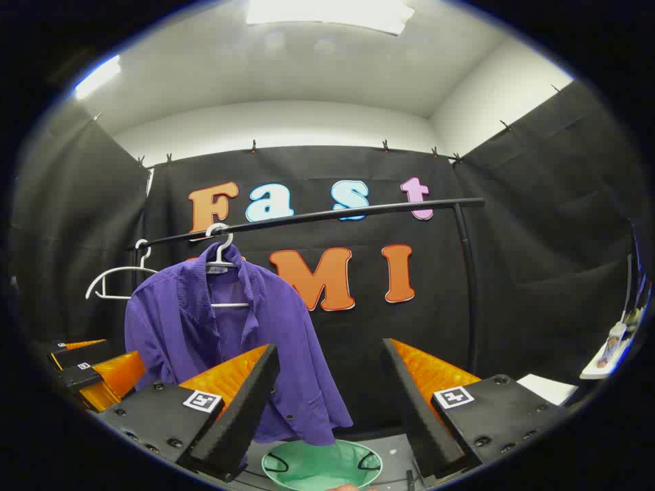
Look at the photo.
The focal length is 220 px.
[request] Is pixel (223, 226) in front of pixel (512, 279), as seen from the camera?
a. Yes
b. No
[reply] a. Yes
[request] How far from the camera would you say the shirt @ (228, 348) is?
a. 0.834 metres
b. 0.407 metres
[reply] b. 0.407 metres
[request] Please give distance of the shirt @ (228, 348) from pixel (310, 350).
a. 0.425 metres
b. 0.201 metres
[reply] b. 0.201 metres
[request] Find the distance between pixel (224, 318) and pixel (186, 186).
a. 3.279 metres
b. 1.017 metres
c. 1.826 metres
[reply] b. 1.017 metres
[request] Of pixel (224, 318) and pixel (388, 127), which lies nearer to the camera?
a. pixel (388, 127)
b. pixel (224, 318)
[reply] b. pixel (224, 318)
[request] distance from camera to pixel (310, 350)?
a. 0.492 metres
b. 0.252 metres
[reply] a. 0.492 metres
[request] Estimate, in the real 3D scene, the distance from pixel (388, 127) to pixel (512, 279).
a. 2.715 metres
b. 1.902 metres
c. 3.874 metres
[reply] b. 1.902 metres
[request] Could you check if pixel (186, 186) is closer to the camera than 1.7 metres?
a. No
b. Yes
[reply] b. Yes
